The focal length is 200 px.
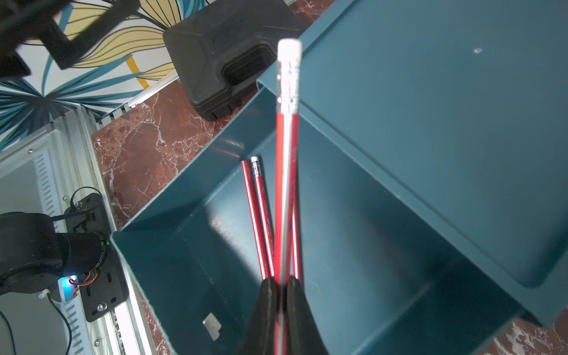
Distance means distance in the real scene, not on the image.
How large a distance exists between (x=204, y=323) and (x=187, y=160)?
0.971ft

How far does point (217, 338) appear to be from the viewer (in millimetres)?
143

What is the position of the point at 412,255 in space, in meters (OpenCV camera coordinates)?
(0.106, 0.060, 0.157)

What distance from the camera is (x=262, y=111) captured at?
0.159 meters

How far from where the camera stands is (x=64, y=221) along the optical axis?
371mm

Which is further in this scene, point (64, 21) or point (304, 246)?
point (64, 21)

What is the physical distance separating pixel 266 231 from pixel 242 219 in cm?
2.7

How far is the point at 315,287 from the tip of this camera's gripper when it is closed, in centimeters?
8.6

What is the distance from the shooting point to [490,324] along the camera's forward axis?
10.0 cm

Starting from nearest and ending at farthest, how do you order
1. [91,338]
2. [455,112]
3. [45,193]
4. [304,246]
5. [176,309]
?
[455,112] < [176,309] < [304,246] < [91,338] < [45,193]

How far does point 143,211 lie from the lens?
14.7cm

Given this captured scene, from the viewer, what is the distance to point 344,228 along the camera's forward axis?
0.171m

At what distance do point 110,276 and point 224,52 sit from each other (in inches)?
16.17

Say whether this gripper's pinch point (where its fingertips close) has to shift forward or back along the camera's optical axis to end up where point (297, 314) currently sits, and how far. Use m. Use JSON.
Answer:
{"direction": "back", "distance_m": 0.025}

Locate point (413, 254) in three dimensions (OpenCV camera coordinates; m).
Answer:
(0.106, 0.059, 0.157)

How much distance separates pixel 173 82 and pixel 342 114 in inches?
17.22

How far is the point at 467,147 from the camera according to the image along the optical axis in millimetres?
109

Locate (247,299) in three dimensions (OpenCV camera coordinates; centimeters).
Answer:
(-2.8, 10.3, 17.6)

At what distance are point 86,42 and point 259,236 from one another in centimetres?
19.9

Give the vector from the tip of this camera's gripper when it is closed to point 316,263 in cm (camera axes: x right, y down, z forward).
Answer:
(3.2, 2.0, 7.5)

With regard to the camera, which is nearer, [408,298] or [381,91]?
[381,91]

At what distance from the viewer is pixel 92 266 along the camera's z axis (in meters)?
0.330

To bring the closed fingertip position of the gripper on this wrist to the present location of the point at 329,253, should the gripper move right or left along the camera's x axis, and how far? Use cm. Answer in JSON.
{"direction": "right", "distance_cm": 4.2}

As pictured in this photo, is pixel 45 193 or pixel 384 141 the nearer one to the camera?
pixel 384 141

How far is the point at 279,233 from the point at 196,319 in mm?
110

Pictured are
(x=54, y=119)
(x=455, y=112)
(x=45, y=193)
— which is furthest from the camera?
(x=54, y=119)

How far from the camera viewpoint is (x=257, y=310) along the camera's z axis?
0.072 metres
